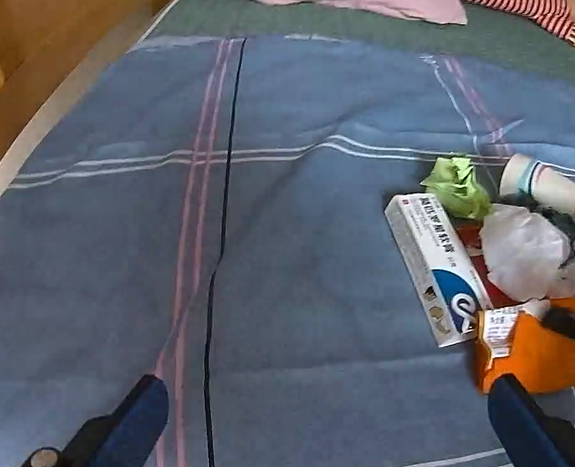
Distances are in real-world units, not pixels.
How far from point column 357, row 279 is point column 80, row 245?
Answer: 24.2 centimeters.
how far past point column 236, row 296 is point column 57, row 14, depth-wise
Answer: 10.3 centimeters.
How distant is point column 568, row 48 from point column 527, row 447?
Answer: 106.5 centimeters.
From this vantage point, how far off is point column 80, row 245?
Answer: 31.8 centimeters.
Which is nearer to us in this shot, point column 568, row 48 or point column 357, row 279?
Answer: Point column 357, row 279.
